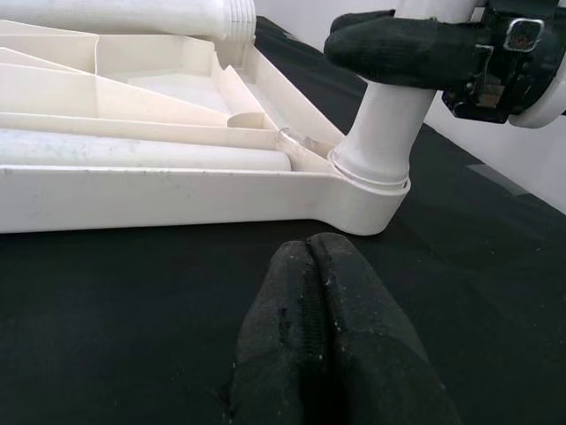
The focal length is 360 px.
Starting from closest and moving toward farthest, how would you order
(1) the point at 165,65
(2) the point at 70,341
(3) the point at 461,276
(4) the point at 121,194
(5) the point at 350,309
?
(5) the point at 350,309
(2) the point at 70,341
(4) the point at 121,194
(3) the point at 461,276
(1) the point at 165,65

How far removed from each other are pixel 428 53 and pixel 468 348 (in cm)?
15.3

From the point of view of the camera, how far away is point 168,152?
0.699ft

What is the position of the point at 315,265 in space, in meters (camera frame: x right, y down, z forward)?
(0.006, 0.011, 0.079)

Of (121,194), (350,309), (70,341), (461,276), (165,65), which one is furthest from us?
(165,65)

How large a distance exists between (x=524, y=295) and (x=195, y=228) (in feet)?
0.728

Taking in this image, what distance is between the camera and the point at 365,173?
227 mm

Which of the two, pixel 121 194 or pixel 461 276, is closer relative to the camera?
pixel 121 194

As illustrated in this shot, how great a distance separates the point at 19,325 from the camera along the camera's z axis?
0.499ft

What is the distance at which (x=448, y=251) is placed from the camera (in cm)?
26.9

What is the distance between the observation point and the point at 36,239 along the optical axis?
189 millimetres

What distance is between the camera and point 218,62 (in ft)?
1.325

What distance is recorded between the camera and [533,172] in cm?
41.8

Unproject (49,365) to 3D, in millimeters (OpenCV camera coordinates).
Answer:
(-92, 59, 142)

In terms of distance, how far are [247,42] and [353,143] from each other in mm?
283

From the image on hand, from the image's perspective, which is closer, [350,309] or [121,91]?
[350,309]

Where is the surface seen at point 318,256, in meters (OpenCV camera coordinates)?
(0.007, 0.009, 0.081)

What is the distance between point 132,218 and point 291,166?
0.107m

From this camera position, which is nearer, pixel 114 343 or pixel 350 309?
pixel 350 309

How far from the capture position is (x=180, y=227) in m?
0.217

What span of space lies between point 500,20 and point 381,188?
0.104m

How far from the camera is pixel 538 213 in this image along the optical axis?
362 mm

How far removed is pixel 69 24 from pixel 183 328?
0.349 m
